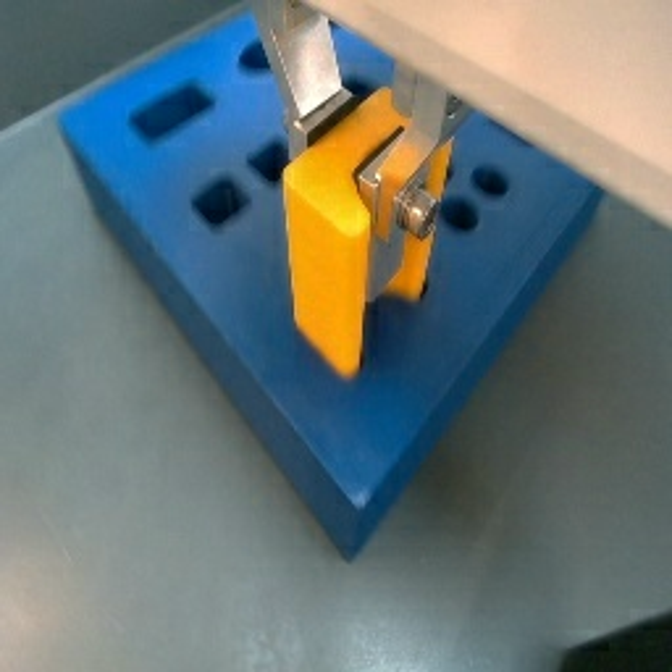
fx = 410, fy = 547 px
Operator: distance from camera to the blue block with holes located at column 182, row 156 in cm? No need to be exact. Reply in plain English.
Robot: Depth: 21 centimeters.
